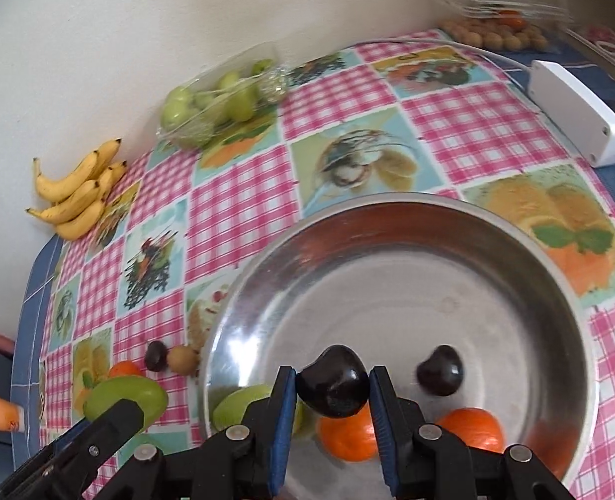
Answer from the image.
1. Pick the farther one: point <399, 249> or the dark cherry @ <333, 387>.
point <399, 249>
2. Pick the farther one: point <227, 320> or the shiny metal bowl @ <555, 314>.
point <227, 320>
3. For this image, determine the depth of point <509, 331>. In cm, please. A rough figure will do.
15 centimetres
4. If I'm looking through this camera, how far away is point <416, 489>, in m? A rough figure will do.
0.05 metres
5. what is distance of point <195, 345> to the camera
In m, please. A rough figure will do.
0.23 metres
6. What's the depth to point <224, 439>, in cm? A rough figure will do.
7 centimetres
